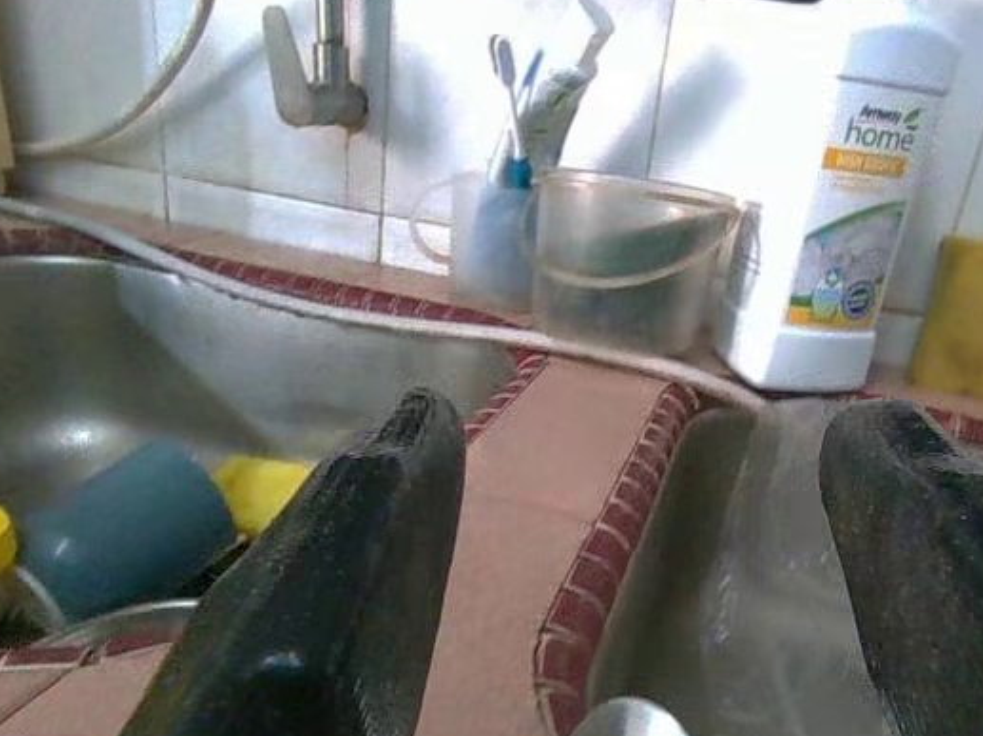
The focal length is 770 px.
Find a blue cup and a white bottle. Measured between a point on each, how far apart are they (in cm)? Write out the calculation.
Blue cup: pixel (145, 523), depth ≈ 40.9 cm
White bottle: pixel (799, 309), depth ≈ 40.3 cm
Gap across the image ≈ 36.7 cm
Depth gap = 40.9 - 40.3 = 0.6 cm
Straight-line distance = √(gap across the image² + depth gap²) = √(36.7² + 0.6²) = 36.7 cm
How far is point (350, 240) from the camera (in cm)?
57.5
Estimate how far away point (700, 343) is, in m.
0.45
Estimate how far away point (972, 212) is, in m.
0.46
